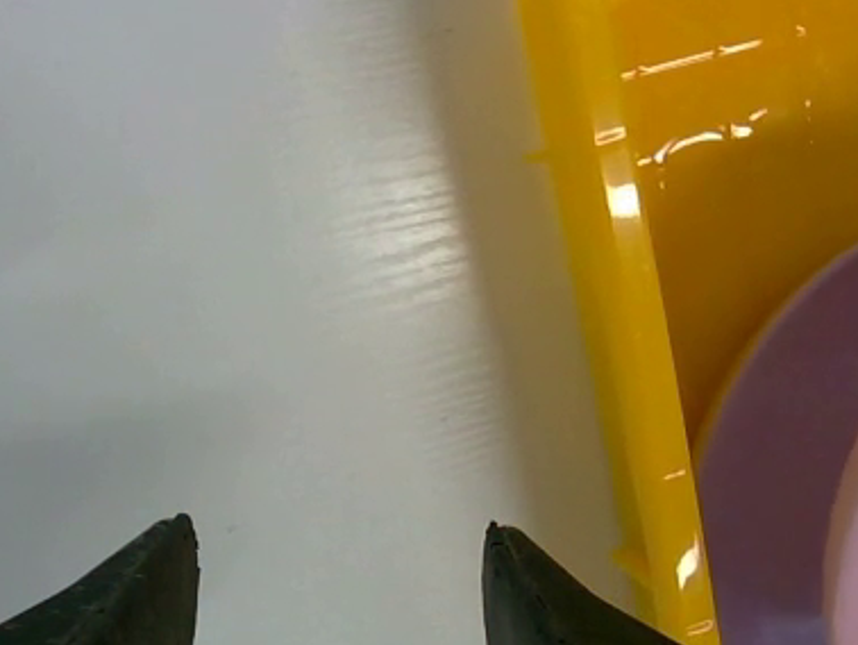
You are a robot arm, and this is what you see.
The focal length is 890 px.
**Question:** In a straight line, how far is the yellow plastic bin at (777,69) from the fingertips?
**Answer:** 20.8 cm.

